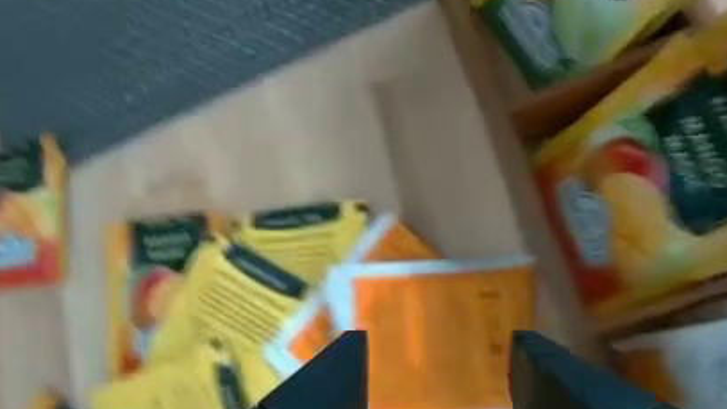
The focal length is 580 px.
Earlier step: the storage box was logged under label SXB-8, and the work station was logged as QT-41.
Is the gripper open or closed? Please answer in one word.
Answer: Open
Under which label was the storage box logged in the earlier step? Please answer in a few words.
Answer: Label SXB-8
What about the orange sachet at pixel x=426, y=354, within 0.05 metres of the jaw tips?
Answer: No.
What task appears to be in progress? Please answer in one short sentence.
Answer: The gripper appears to be picking up sachets, possibly to sort them into the compartments of a box.
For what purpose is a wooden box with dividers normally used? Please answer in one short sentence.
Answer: It is normally used to store small items and keep them organised in separate compartments.
